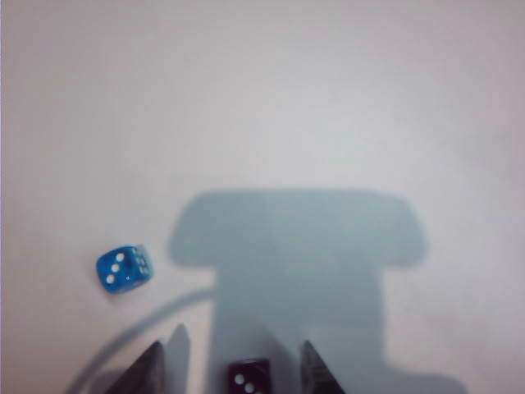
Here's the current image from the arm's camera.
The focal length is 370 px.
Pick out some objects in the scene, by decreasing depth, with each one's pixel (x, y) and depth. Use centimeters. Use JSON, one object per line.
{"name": "blue die", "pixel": [124, 268], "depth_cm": 11.6}
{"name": "black die", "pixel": [251, 376], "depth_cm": 10.3}

